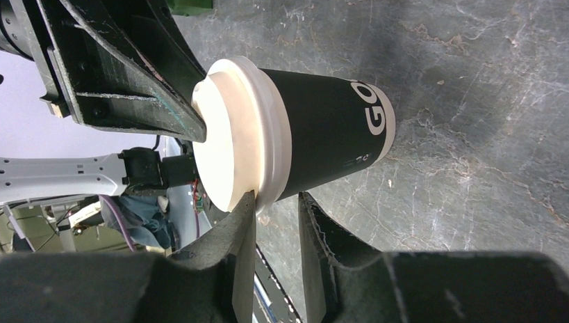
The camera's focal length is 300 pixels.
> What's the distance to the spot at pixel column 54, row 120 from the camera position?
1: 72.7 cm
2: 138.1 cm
1
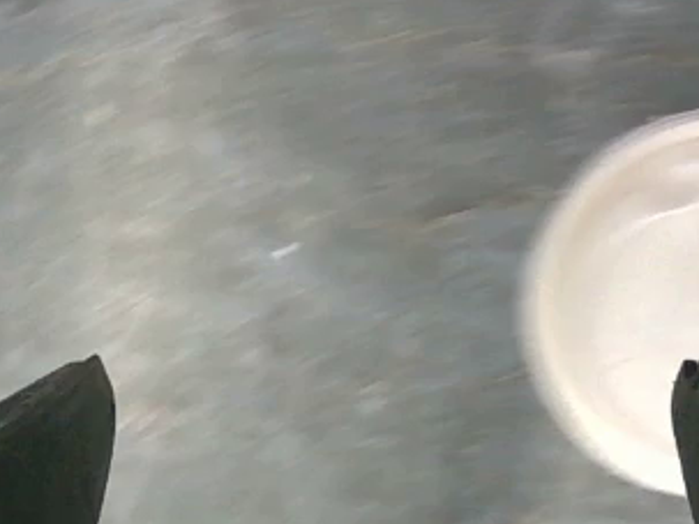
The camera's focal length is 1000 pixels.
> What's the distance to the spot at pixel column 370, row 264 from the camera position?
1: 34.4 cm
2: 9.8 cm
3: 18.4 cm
1
